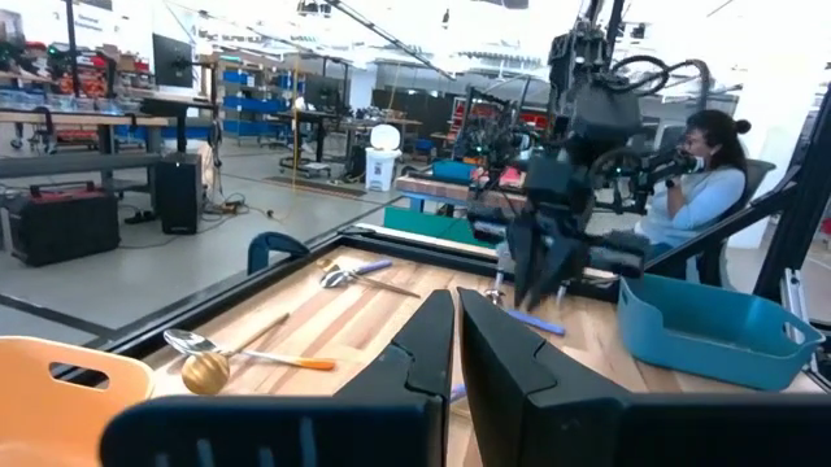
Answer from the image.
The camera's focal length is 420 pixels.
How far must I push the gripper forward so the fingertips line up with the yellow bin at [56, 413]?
about 5.1in
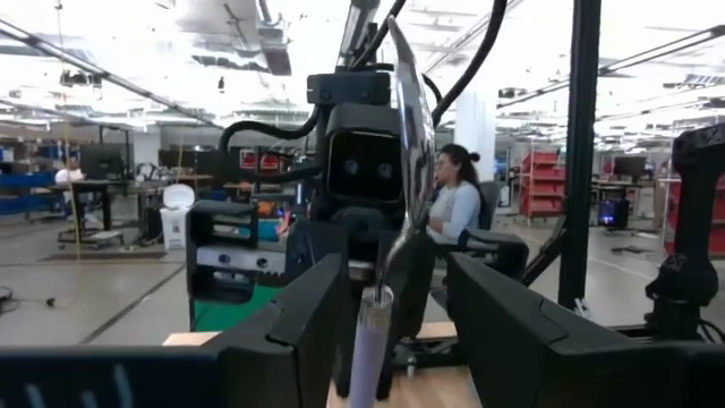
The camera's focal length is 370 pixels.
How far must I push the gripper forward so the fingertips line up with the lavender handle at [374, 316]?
about 0.7in
